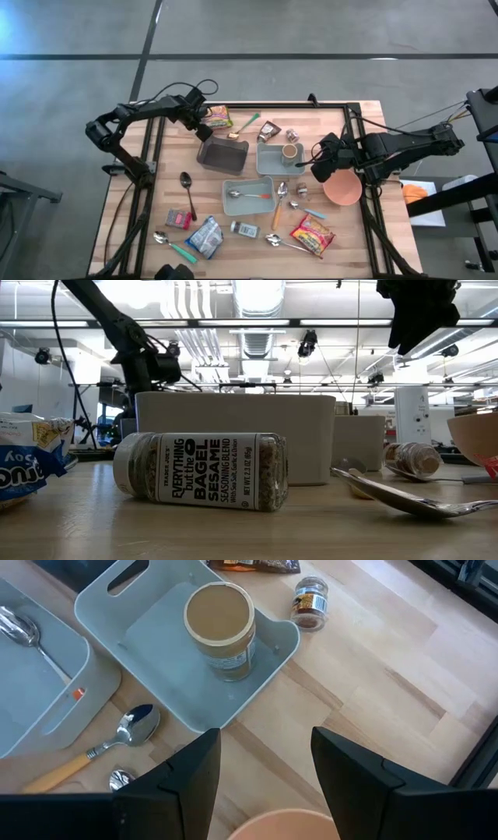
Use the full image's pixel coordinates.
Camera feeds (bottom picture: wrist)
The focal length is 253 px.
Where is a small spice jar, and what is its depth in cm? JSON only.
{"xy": [310, 603], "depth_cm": 28.7}
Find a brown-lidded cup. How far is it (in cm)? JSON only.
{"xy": [220, 629], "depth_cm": 20.4}
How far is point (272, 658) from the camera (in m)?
0.31
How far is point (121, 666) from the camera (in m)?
0.32
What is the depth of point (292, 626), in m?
0.24
